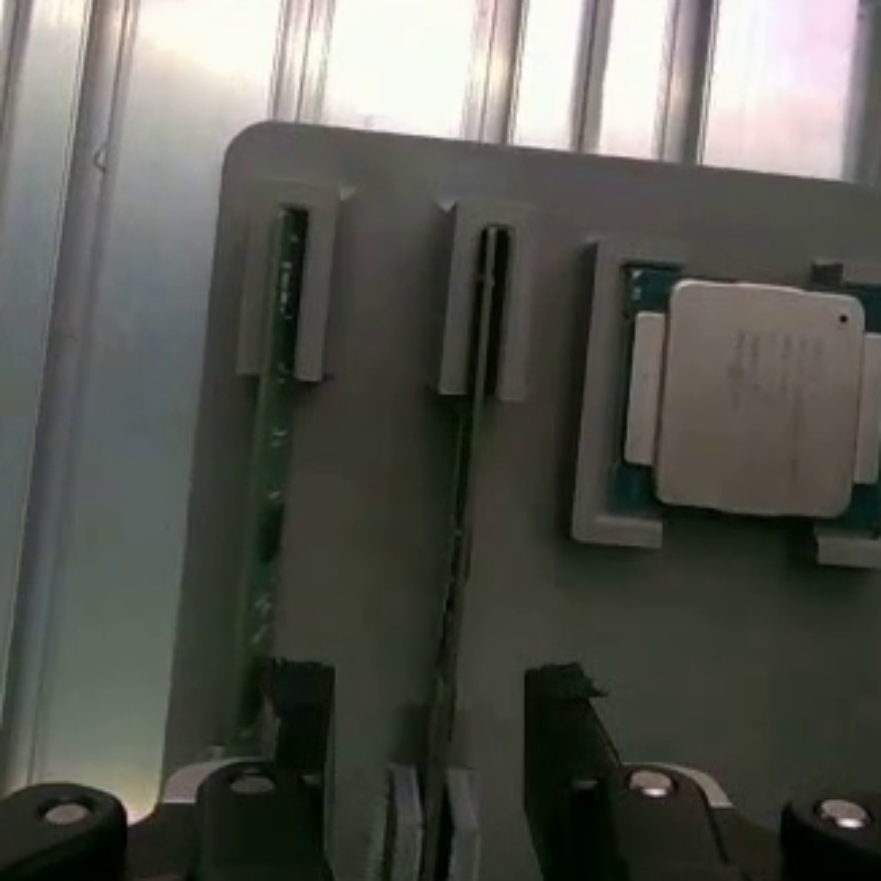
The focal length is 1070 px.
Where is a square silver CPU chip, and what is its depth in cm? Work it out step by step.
Location: (763, 360)
Edges: (751, 514), (770, 288)
Size in the image = √((770 − 751)² + (514 − 288)²) = 227 px
Actual size ≈ 4.3 cm
Distance from the camera = focal length × actual size ÷ size in the image = 1070 × 4.3 ÷ 227 = 20.3 cm
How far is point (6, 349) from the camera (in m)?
0.214
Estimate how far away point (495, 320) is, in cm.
19.2
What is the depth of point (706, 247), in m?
0.214
